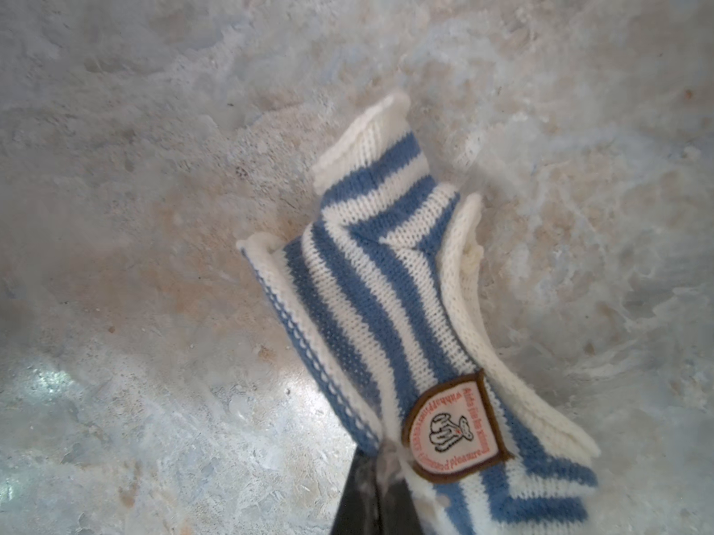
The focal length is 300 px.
From the viewpoint of this photo, the striped knit near (400, 314) is 120 mm away.
Of the spot at pixel (464, 327) and the spot at pixel (39, 312), the one with the larger depth is the spot at pixel (39, 312).
From the viewpoint of this photo, the spot at pixel (618, 18) is 122 mm away.
